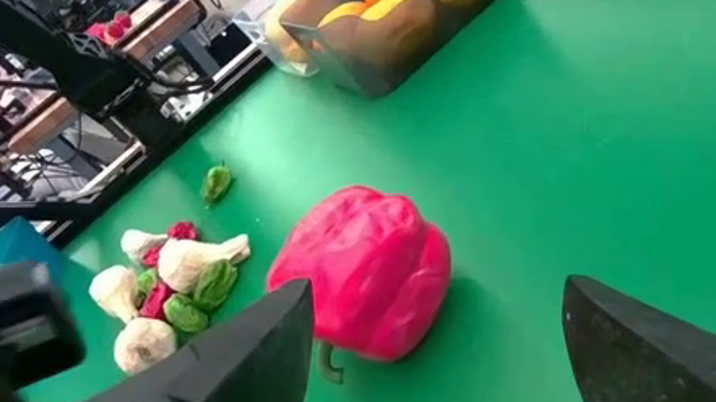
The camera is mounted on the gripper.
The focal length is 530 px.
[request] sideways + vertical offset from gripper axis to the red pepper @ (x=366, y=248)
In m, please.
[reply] Move 0.019 metres left and 0.042 metres down.
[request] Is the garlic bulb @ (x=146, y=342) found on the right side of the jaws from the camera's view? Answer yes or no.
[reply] No
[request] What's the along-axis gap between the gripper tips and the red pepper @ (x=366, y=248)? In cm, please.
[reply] Roughly 12.1 centimetres ahead of the tips.
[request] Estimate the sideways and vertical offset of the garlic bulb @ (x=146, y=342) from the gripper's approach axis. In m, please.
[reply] It's 0.175 metres left and 0.156 metres down.
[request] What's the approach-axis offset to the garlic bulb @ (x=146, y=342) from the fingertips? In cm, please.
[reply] About 21.4 centimetres.
